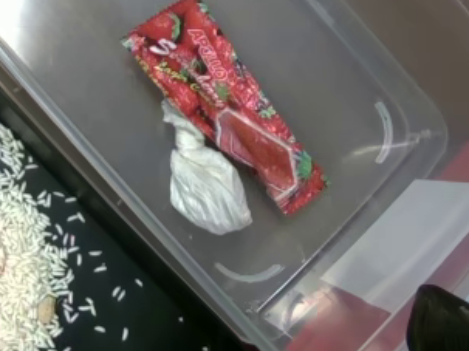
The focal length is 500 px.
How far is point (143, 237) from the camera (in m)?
0.273
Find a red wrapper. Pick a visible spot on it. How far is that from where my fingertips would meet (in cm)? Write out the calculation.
Where the fingertips would meet: pixel (165, 312), depth ≈ 9.5 cm
Red wrapper: pixel (180, 47), depth ≈ 28.0 cm
Forward = object depth - fingertip depth = 28.0 - 9.5 = 18.5 cm
Right of the fingertips ≈ 0.6 cm
Down from the fingertips ≈ -8.2 cm
Total distance = sqrt(forward^2 + right^2 + down^2) = sqrt(18.5^2 + 0.6^2 + (-8.2)^2) = 20.2 cm
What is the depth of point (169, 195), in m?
0.285
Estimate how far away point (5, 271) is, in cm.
26.3
